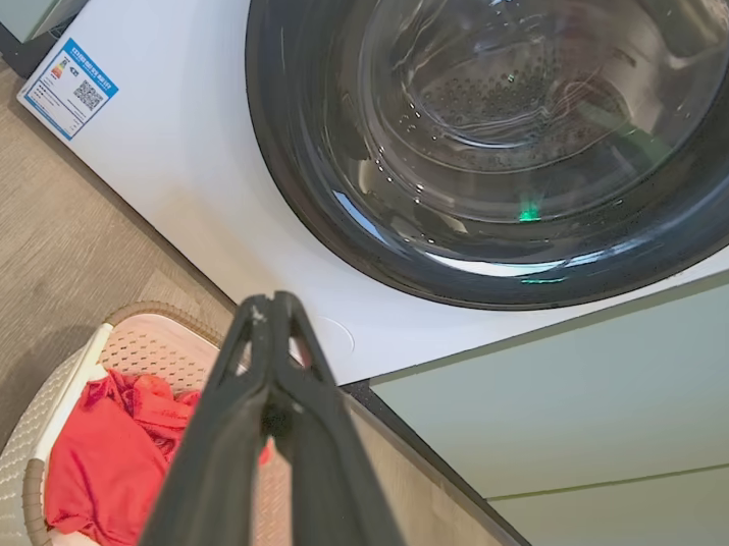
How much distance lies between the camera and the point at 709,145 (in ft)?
1.499

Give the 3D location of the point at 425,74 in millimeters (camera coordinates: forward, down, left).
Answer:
(469, -185, -56)

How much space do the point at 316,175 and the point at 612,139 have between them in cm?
27.3

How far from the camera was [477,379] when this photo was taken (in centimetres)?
76.3

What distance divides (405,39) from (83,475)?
47.6 cm

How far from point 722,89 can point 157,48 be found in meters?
0.487

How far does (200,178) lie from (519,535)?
1037 millimetres

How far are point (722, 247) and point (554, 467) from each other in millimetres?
543

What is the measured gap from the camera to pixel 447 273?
21.86 inches

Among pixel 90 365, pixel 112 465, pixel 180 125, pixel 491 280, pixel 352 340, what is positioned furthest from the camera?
pixel 352 340

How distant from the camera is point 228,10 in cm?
41.6

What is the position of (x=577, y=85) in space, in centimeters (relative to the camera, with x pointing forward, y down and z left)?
(46.1, -16.6, -18.5)

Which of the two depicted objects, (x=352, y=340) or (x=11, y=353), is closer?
(x=11, y=353)

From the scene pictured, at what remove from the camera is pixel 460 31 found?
1.449 feet

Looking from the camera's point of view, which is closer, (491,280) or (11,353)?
(11,353)

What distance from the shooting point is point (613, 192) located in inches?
19.93

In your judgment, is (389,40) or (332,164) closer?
(389,40)

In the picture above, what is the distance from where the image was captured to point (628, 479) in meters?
0.928

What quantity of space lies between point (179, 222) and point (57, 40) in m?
0.244

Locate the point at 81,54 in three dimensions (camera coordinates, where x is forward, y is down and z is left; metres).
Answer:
(0.458, -0.224, 0.287)

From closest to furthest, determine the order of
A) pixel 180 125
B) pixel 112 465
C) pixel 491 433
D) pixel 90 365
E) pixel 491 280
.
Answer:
pixel 90 365
pixel 112 465
pixel 180 125
pixel 491 280
pixel 491 433

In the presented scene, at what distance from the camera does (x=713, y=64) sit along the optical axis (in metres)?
0.422

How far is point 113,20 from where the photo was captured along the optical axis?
43.2 cm
